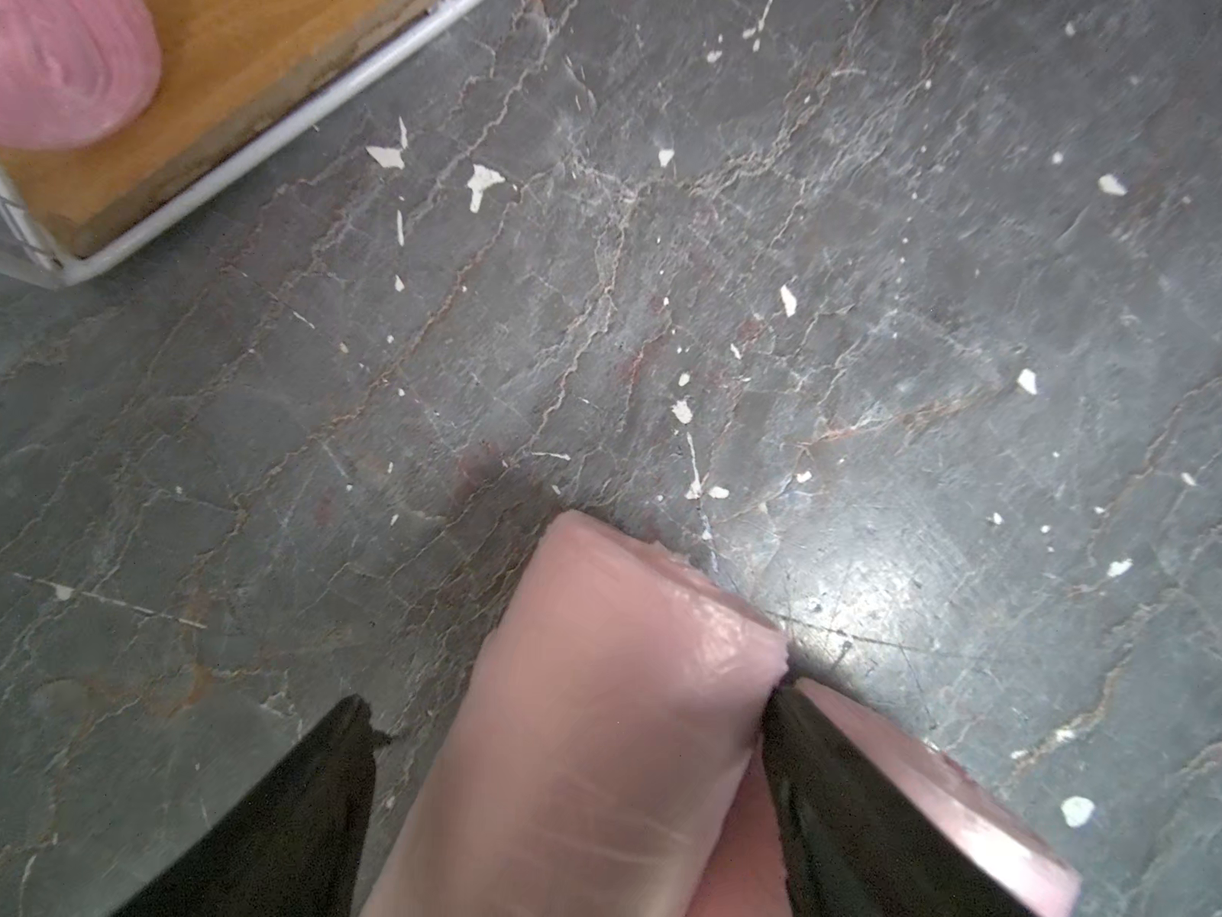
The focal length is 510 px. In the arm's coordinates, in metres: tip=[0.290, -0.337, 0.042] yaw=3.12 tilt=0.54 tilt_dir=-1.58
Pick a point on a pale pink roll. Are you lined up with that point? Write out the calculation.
Pale pink roll: at (659, 635)
Spot straight below the gripper: (569, 729)
Error right in the picture ≈ 0.015 m
Error up in the picture ≈ 0.020 m
Picture right, in the arm's axes = (cos(yaw), sin(yaw)) = (cos(3.12), sin(3.12)) = (-1.000, 0.022)
Picture up, in the arm's axes = (-sin(yaw), cos(yaw)) = (-0.022, -1.000)
Move = error right × picture right + error up × picture up = 0.015 × (-1.000, 0.022) + 0.020 × (-0.022, -1.000) = (-0.015, -0.020) m
Goal = tip + move = (0.290, -0.337) + (-0.015, -0.020) = (0.275, -0.357) m
Length of the move = √((-0.015)² + (-0.020)²) = 0.025 m
Lined up (within 0.02 m)? 0.025 ≥ 0.02, so no
